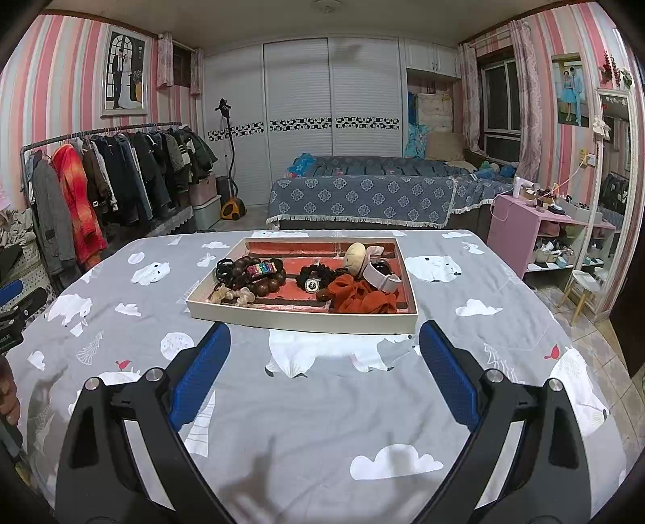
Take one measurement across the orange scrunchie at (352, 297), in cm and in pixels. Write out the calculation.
Actual size ≈ 9.2 cm
Edges: (329, 293), (395, 294)
Size in the image = √((395 - 329)² + (294 - 293)²) = 66 px
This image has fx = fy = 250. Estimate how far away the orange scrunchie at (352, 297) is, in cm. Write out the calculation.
Distance from the camera = focal length × actual size / size in the image = 250 × 9.2 / 66 = 34.8 cm
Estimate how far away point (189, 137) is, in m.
2.13
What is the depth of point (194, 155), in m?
2.21
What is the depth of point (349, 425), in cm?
19.2
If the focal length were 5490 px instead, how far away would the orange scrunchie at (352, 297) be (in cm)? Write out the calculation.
Distance from the camera = focal length × actual size / size in the image = 5490 × 9.2 / 66 = 765.3 cm
